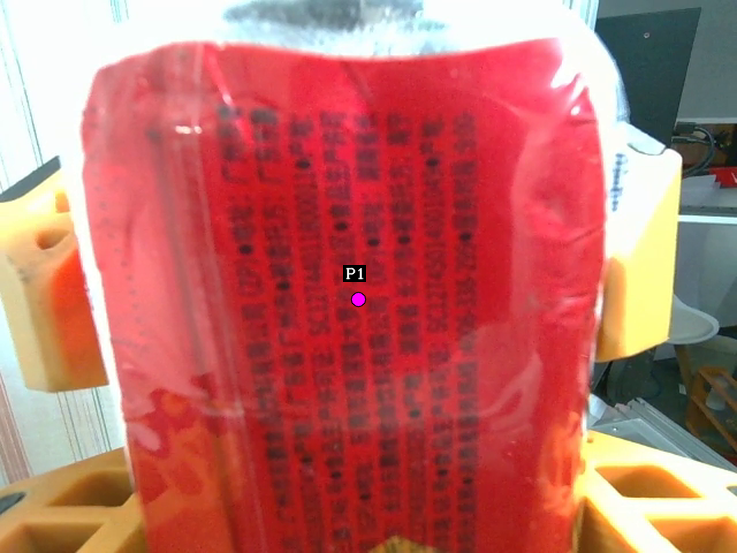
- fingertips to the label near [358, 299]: Left: 0.0 inches, up: 1.8 inches and back: 0.9 inches
